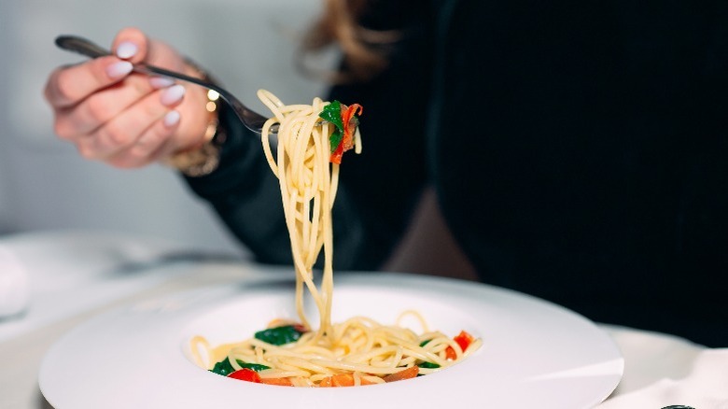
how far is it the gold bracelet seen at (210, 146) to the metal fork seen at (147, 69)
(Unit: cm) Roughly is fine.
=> I get 11 centimetres.
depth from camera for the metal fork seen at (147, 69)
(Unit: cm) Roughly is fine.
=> Approximately 63 centimetres.
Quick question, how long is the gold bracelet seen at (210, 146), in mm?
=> 73 millimetres.
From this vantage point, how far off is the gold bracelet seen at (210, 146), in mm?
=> 738 millimetres.
